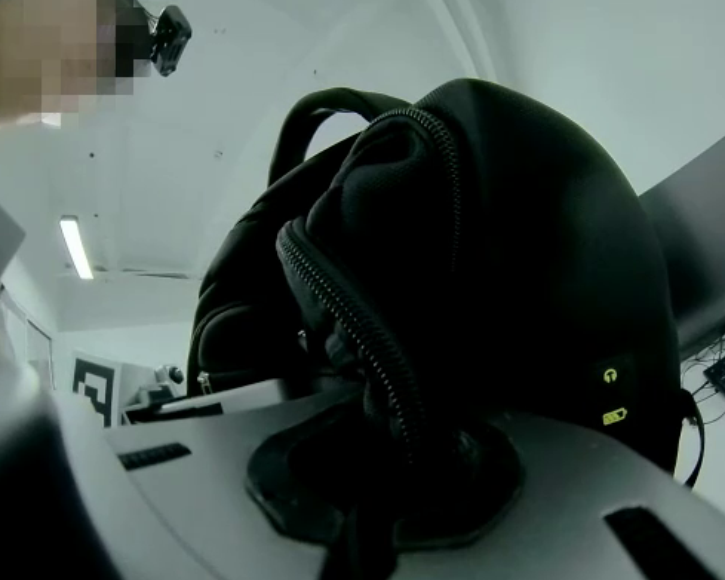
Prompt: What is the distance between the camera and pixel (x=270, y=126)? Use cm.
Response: ~190.3 cm

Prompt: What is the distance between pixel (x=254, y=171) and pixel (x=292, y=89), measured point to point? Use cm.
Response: ~107.5 cm

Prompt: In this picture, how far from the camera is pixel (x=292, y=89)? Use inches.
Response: ~62.9 in

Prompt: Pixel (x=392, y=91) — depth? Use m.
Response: ~1.835 m

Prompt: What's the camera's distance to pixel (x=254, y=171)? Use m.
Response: ~2.374 m

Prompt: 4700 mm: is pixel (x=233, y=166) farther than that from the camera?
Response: no

